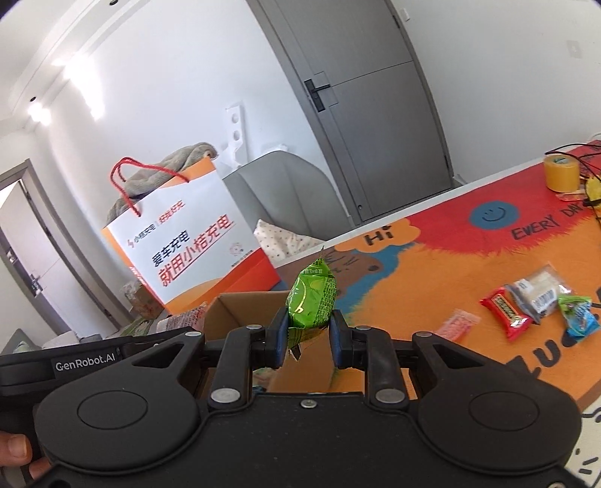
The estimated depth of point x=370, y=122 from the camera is 67.7 inches.
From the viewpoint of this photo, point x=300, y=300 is 5.3 inches away.
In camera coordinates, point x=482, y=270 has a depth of 12.9 inches.
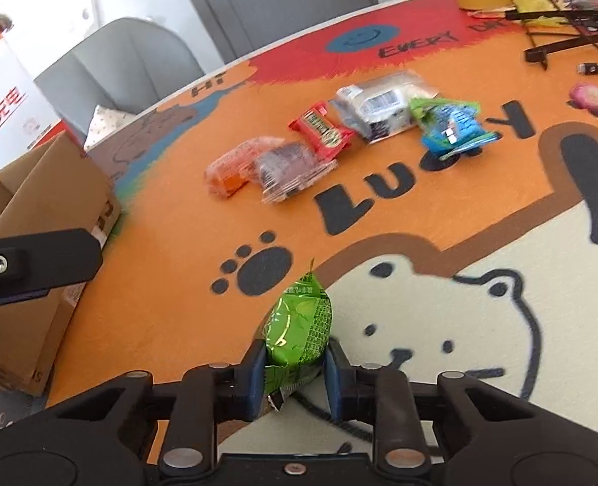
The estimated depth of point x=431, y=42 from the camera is 13.7 inches.
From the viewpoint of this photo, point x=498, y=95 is 9.9 inches away.
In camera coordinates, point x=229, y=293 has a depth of 8.6 inches.
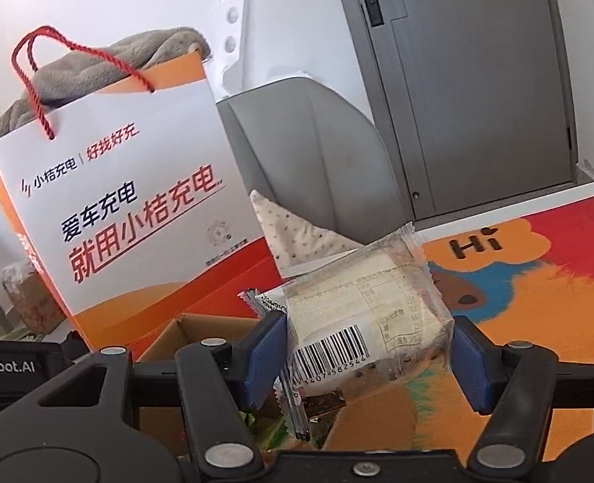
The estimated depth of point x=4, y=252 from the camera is 94.6 inches.
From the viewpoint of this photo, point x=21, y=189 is 12.5 inches away.
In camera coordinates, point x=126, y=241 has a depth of 14.7 inches.
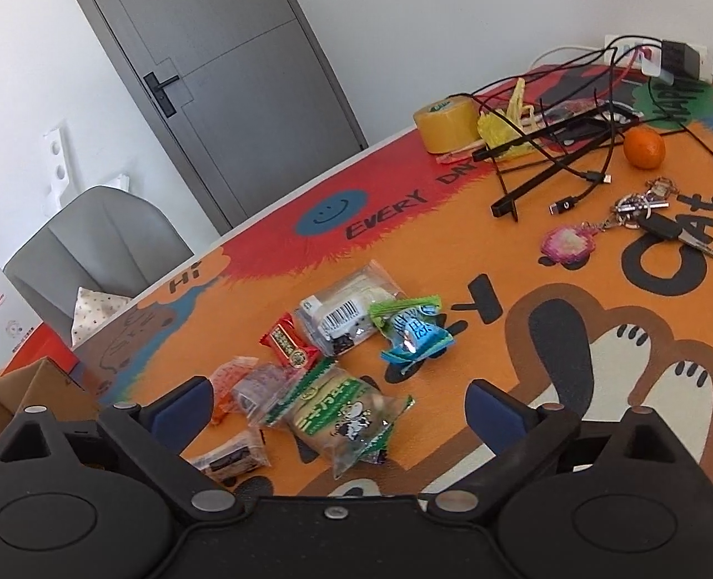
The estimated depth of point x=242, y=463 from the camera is 9.3 inches.
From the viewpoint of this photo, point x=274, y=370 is 10.6 inches away.
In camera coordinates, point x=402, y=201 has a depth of 17.1 inches.
